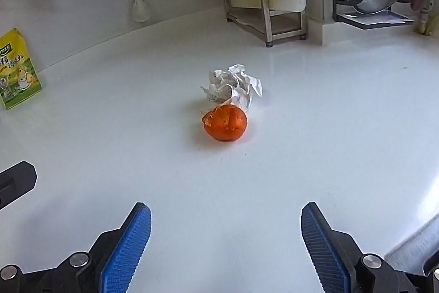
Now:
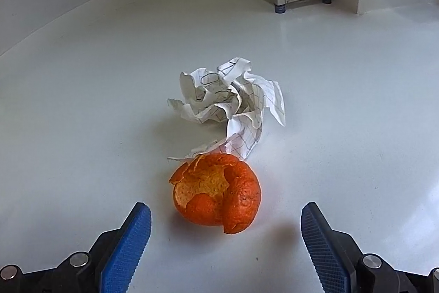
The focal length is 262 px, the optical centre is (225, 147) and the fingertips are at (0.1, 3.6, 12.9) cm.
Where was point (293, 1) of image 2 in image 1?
[278, 39]
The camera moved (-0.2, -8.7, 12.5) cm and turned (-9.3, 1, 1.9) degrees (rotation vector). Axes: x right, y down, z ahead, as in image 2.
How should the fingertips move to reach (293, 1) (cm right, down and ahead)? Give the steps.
Same point in image 1: (278, 39)
Lens distortion: too large to triangulate
Depth by eye ≈ 25.8 cm
Right of the camera ≈ 7.7 cm
Down from the camera ≈ -16.6 cm
Offset = (right, down, depth) - fingertips = (7.7, -16.6, 25.8) - (0.1, 3.6, 12.9) = (7.6, -20.2, 12.9) cm
Would the fingertips close on that exact spot? no
